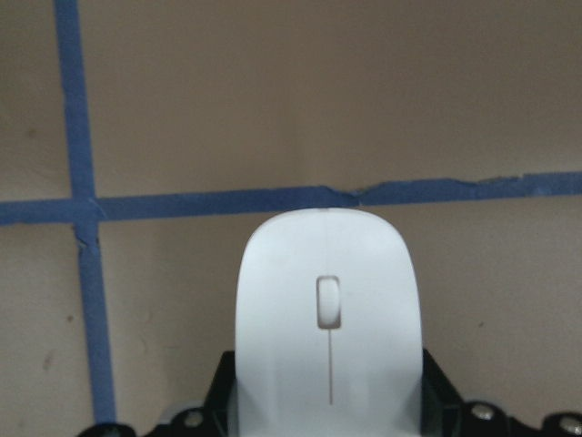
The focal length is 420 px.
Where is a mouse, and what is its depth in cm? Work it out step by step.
Pixel: (327, 319)
Opposite edges: (235, 322), (419, 322)
Size in the image = 419 - 235 = 184 px
Actual size ≈ 5.6 cm
Depth = focal length × actual size / size in the image = 420 × 5.6 / 184 = 12.8 cm
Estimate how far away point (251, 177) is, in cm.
17.8
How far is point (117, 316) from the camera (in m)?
0.181
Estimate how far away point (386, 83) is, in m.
0.177
